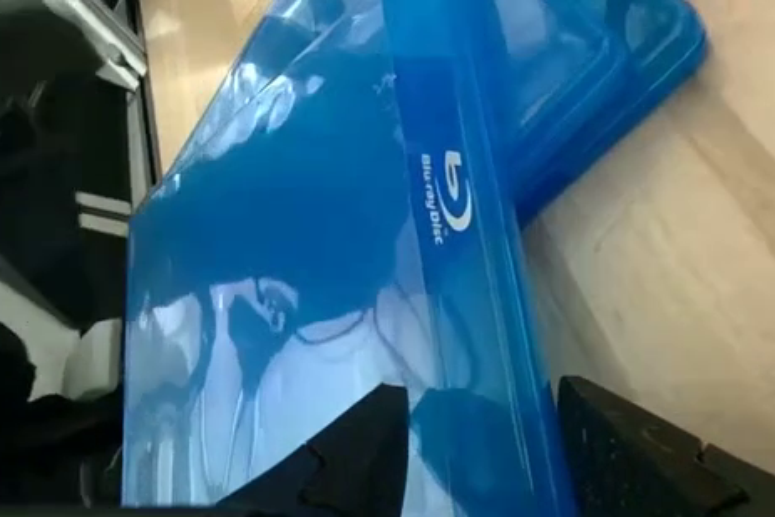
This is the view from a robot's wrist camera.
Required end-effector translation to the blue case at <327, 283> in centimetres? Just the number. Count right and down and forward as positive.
[-3.8, -1.2, +3.6]
